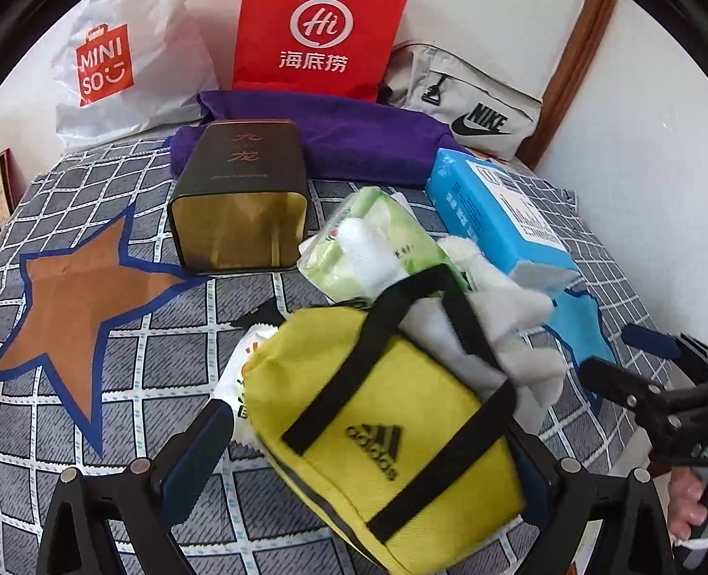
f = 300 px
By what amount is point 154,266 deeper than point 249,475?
2.3 in

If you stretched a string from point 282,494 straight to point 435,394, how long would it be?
3.4 in

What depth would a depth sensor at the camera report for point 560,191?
20.6 in

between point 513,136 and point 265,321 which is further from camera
point 513,136

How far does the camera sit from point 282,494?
4.2 in

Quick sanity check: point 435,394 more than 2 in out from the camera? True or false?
true

